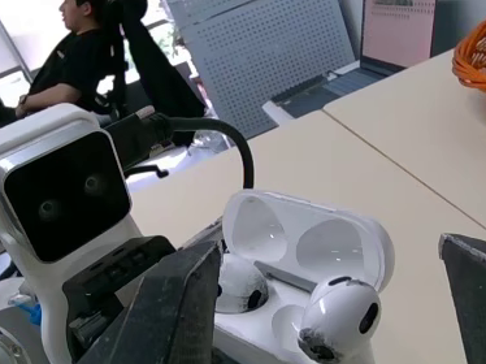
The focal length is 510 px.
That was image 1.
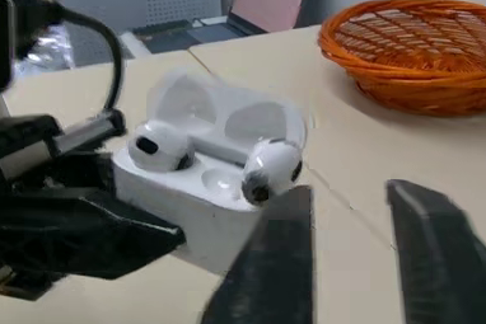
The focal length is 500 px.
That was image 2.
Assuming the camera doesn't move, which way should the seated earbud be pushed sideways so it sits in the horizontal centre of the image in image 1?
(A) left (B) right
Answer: A
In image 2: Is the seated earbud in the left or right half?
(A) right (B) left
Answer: B
